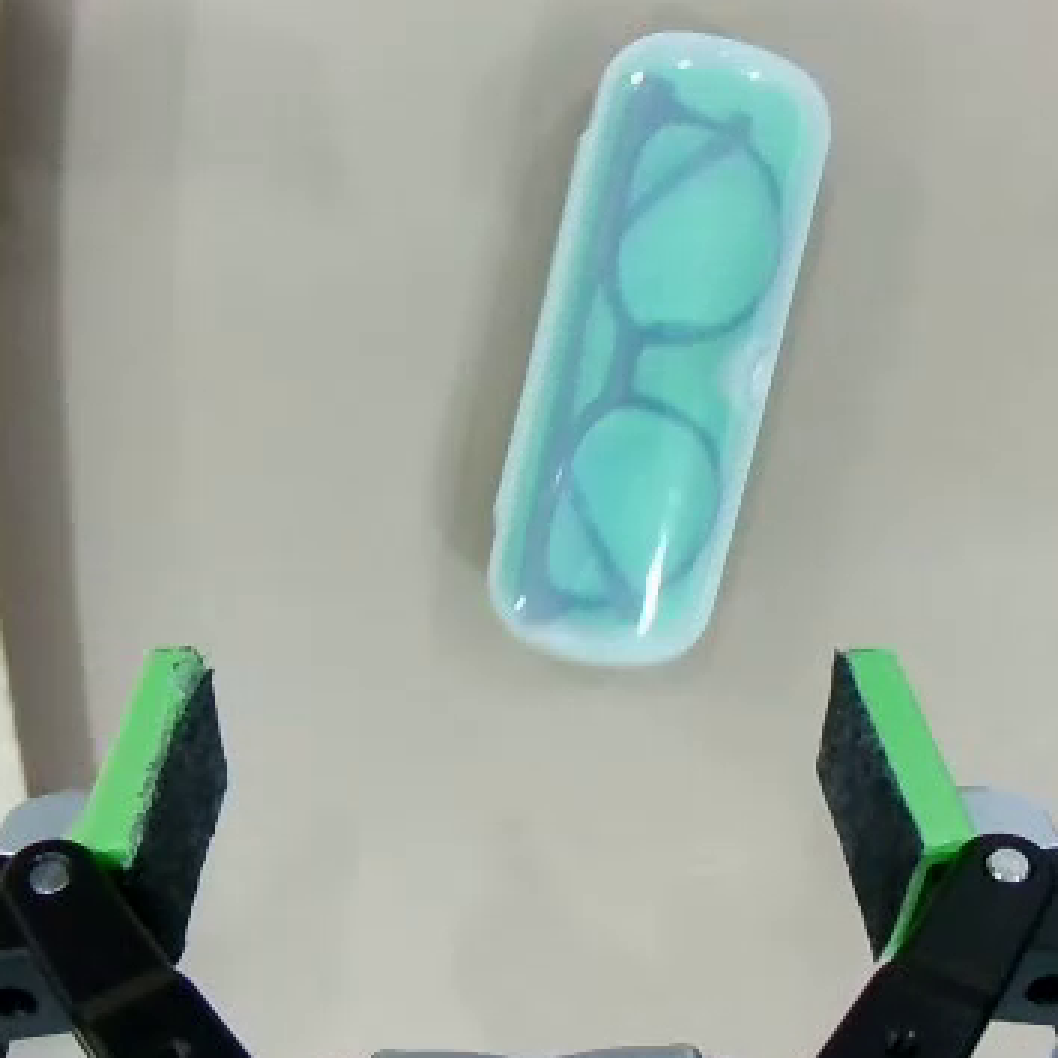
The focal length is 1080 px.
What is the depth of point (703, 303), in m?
0.27
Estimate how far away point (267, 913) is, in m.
0.31
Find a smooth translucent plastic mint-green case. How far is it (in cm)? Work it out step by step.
Position in the image: (706, 138)
Edges: (584, 658), (727, 41)
Span in pixels = √((727 − 584)² + (658 − 41)²) = 633 px
True span ≈ 16.5 cm
Depth = focal length × true span / span in pixels = 1080 × 16.5 / 633 = 28.2 cm
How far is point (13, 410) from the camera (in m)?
0.28
